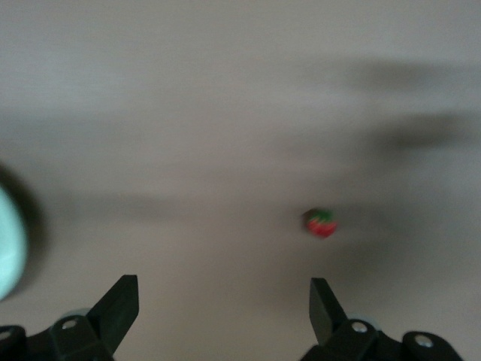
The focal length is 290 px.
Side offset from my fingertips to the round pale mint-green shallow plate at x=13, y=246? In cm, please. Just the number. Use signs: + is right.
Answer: -25.1
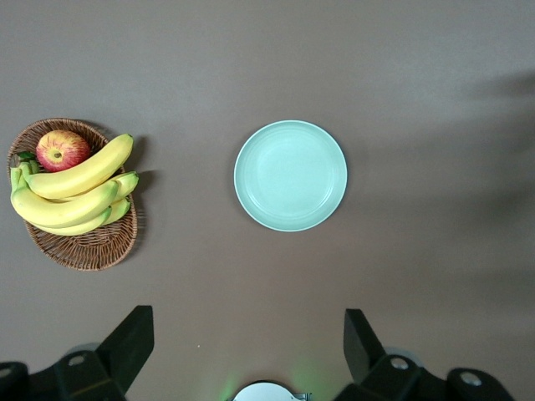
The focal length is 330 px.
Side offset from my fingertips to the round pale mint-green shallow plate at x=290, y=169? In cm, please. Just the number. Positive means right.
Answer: +4.6
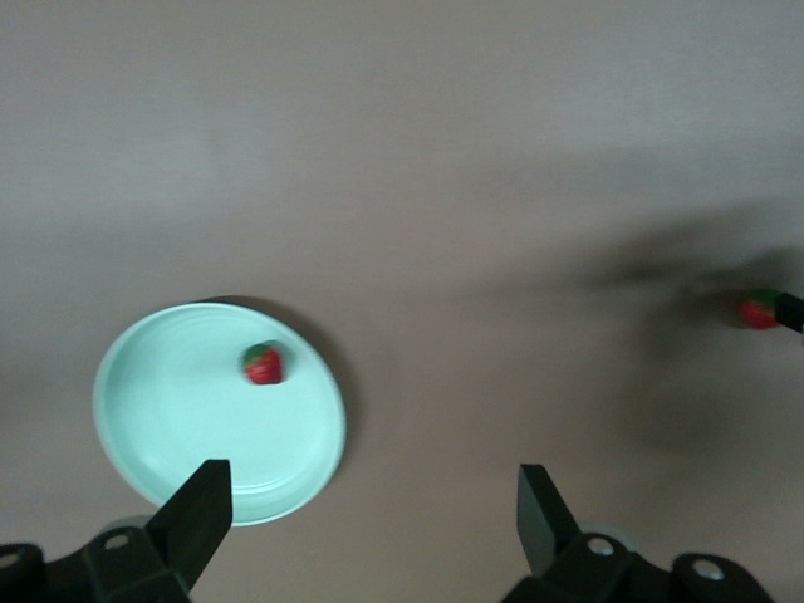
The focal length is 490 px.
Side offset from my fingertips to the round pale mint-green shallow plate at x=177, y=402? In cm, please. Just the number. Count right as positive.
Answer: -18.3
